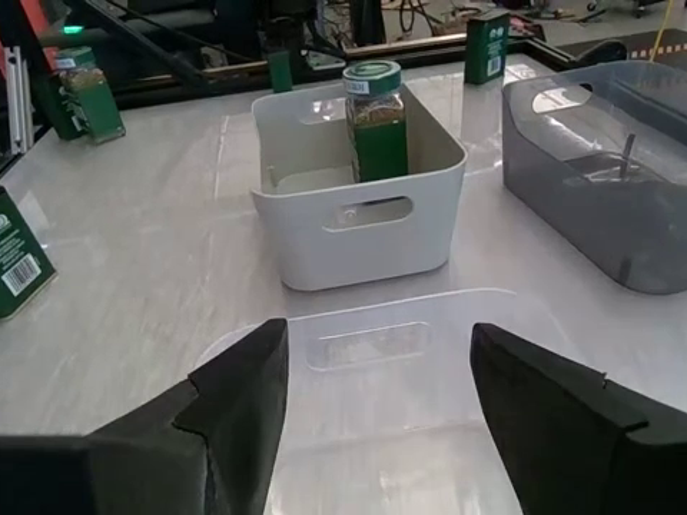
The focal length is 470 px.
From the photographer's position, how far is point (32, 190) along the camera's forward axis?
51.0 cm

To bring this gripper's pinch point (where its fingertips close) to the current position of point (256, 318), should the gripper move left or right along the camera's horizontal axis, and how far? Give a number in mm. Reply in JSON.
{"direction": "left", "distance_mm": 68}

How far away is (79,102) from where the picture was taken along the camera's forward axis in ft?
1.850

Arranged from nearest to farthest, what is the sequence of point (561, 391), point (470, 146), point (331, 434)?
1. point (561, 391)
2. point (331, 434)
3. point (470, 146)

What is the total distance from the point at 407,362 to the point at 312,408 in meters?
0.063

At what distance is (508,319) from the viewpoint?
296 millimetres

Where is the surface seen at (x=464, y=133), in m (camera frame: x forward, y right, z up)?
(0.525, 0.137, 0.140)

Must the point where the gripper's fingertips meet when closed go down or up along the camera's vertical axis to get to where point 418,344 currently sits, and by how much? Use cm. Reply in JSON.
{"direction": "down", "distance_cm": 3.5}

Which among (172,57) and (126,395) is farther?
(172,57)

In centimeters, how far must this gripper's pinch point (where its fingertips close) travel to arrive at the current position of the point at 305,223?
18.5

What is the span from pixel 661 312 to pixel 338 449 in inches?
8.62

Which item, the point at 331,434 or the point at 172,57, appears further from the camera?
the point at 172,57

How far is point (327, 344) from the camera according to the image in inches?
11.53

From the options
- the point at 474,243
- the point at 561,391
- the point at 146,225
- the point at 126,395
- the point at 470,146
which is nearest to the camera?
the point at 561,391

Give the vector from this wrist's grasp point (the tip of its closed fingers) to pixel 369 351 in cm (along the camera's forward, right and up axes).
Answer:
(17.6, 0.8, -3.9)

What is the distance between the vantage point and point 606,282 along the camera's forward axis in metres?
0.315

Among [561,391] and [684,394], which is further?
[684,394]

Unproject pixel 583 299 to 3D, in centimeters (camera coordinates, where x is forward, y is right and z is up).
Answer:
(30.4, 15.8, -2.8)

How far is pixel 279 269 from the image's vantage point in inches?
12.76

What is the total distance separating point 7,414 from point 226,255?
179mm

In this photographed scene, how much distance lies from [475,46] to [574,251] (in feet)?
1.246

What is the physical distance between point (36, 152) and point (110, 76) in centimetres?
24.4

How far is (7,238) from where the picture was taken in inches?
13.04

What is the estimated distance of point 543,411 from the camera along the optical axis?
2.99 inches

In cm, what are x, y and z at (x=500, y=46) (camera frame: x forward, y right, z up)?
(62.2, 21.1, 28.4)

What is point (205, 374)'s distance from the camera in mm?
74

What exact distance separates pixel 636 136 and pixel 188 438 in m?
0.504
